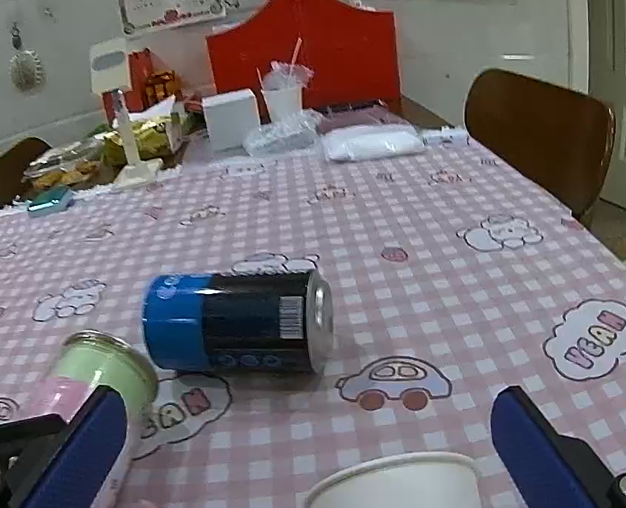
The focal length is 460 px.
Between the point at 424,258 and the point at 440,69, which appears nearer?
the point at 424,258

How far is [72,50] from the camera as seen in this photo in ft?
3.353

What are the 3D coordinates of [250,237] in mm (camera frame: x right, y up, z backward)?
(-65, 17, -472)

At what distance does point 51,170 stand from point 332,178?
1.800 feet

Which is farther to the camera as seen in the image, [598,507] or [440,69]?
[440,69]

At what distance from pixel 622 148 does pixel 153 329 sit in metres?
2.261

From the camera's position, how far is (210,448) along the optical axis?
0.244m

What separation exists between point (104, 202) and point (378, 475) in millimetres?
614

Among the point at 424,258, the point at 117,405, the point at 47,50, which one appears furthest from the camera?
the point at 47,50

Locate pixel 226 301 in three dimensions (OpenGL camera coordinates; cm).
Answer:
(-5.1, -2.8, -26.5)

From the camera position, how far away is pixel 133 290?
408 millimetres

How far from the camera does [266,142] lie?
2.292 feet

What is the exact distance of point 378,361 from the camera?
29.2 cm

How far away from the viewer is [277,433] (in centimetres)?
25.0

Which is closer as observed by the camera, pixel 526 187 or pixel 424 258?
pixel 424 258

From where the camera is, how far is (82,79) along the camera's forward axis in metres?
1.065

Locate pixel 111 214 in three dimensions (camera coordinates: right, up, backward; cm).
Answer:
(-27.6, 5.5, -58.5)

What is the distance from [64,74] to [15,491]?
128.3 cm

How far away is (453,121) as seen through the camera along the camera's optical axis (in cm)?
120.6

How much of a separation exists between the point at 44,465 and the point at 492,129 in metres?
0.877

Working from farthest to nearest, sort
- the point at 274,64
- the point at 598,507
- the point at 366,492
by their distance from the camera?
the point at 274,64, the point at 366,492, the point at 598,507

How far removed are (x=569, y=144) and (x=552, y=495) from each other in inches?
26.00

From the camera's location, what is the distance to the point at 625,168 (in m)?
1.809
